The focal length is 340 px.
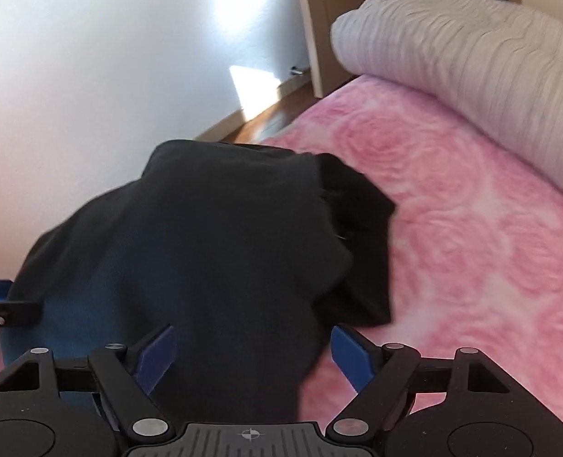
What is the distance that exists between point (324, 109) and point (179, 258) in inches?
15.55

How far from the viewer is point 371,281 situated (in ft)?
0.977

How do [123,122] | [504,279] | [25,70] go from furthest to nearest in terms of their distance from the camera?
[123,122]
[25,70]
[504,279]

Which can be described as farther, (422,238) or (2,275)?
(2,275)

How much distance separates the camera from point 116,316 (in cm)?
20.5

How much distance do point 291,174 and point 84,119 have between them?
40.33 inches

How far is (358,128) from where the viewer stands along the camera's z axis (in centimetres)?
48.7

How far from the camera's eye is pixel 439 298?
31.6 cm

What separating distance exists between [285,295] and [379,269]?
12.1 cm

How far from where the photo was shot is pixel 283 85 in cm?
163.6

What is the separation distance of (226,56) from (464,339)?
1.380m

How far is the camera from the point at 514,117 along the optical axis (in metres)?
0.374

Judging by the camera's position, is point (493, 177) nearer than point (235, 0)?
Yes

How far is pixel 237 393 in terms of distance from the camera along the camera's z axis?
202mm

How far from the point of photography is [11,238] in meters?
0.931

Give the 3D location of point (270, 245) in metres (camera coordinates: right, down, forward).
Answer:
(-0.008, 0.012, 0.243)

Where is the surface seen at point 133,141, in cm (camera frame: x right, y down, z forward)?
(-55.4, -33.9, 117.8)

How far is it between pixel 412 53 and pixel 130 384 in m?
0.569

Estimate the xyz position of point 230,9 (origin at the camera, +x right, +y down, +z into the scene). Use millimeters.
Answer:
(-186, -914, 1193)

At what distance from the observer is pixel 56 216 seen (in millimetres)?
1056

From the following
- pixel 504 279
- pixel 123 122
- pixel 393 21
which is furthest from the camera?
pixel 123 122

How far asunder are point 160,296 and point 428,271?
26.7 cm

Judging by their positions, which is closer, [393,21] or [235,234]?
[235,234]
